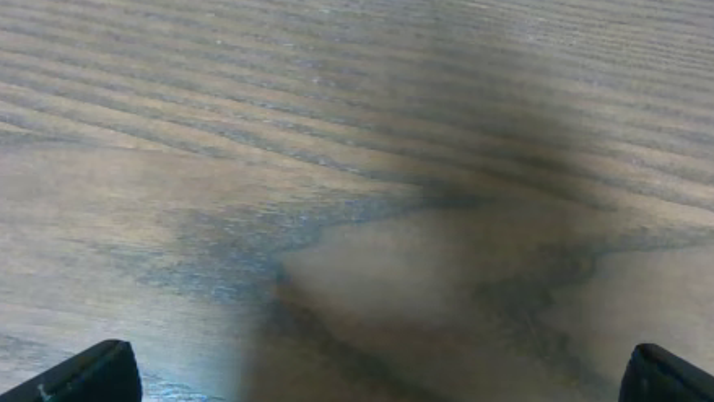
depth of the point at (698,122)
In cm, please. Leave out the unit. 18.8
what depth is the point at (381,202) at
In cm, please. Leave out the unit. 17.7
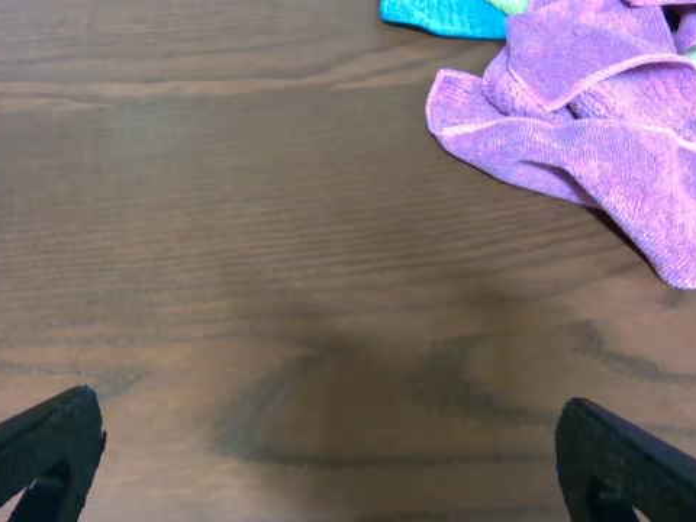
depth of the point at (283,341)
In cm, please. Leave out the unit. 22.2
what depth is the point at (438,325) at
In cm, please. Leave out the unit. 23.0
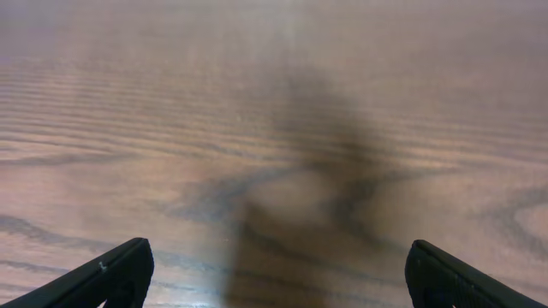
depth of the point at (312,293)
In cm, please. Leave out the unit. 17.4
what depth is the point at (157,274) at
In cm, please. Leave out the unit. 18.0
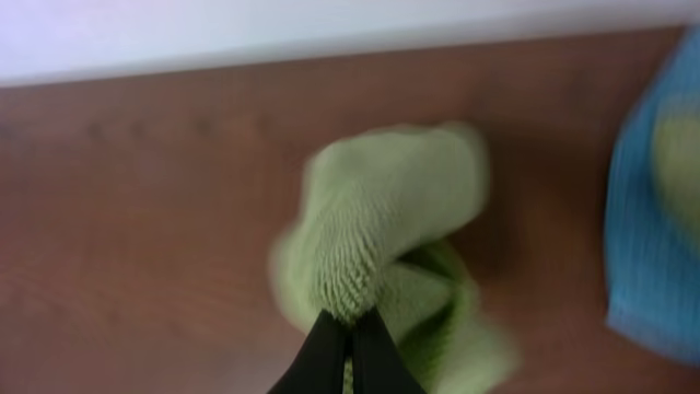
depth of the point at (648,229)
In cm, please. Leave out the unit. 26.6
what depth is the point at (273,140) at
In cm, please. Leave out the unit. 40.8
